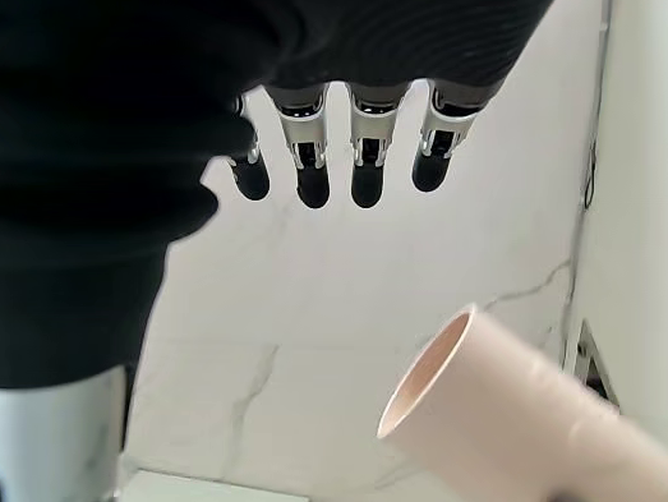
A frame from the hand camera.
Q: Find the difference in distance from the camera, the spot at column 239, row 460 versus the spot at column 293, row 19. Use a full sentence.
A: Relative to the spot at column 293, row 19, the spot at column 239, row 460 is further back by 84.6 centimeters.
Q: Compute the norm of the vector from the spot at column 239, row 460 to the spot at column 427, row 68. Use a full sentence.
A: Between the spot at column 239, row 460 and the spot at column 427, row 68, the distance is 99.1 centimeters.
Q: How far does the spot at column 68, row 429 lie from the point of view of this shot? Use a full sentence.
A: The z-distance from the camera to the spot at column 68, row 429 is 6.5 centimeters.
Q: Depth of the spot at column 521, row 83 from the viewer? Use a full sentence.
A: The spot at column 521, row 83 appears at a camera distance of 60.4 centimeters.
